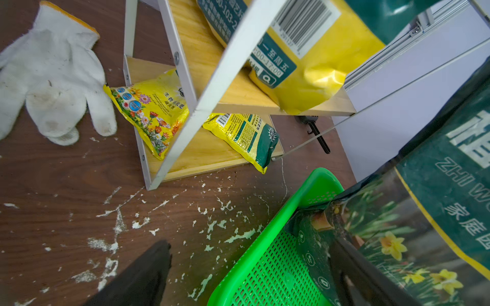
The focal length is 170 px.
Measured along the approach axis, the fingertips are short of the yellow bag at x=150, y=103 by eighteen centimetres.
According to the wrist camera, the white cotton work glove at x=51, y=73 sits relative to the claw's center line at seven centimetres up.
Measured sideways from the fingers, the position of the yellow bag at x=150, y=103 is thirteen centimetres left.
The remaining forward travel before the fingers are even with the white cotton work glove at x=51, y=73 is eighteen centimetres.
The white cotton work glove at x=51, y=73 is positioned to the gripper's left.
